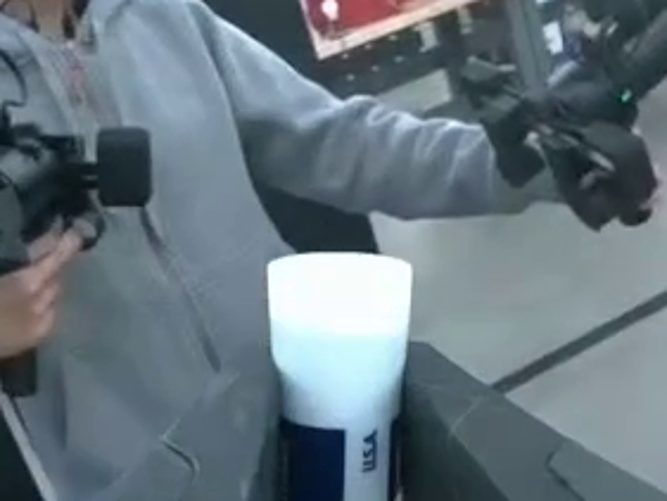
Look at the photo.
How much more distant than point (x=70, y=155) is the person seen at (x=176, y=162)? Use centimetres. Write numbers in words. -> Nineteen centimetres.
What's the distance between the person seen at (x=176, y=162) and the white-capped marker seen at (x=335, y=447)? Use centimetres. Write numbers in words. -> Fifty-seven centimetres.
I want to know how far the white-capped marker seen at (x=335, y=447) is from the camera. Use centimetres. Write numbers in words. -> Nine centimetres.
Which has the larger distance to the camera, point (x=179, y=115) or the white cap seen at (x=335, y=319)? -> Point (x=179, y=115).
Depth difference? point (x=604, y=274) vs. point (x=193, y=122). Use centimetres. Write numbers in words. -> Two hundred fourteen centimetres.
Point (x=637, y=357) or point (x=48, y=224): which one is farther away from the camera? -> Point (x=637, y=357).
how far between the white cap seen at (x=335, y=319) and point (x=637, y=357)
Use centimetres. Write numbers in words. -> Two hundred thirty-nine centimetres.
